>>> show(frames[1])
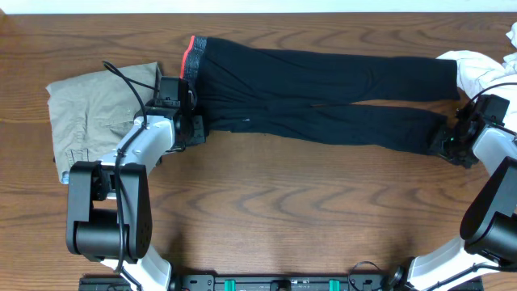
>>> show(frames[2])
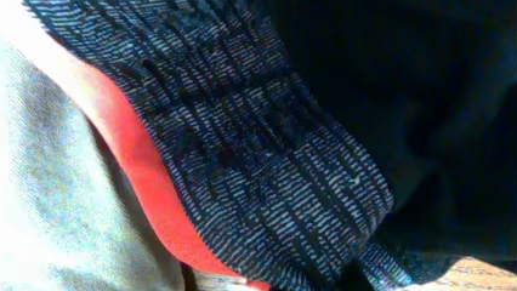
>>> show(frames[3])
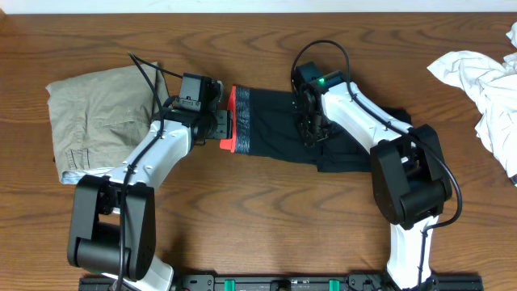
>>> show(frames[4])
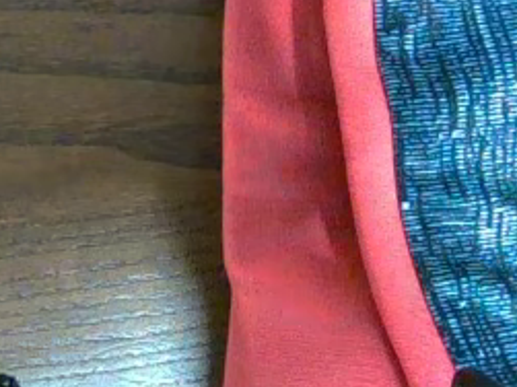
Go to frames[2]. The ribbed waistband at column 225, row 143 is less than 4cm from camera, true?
no

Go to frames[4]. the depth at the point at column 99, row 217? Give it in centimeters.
about 14.3cm

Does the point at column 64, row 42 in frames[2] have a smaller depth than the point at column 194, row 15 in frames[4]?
yes

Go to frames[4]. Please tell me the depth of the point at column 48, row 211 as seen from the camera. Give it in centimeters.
about 14.1cm

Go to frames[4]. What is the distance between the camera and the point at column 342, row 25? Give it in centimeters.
about 13.5cm

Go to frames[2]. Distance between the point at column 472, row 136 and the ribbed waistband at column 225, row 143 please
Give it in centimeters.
about 6.4cm

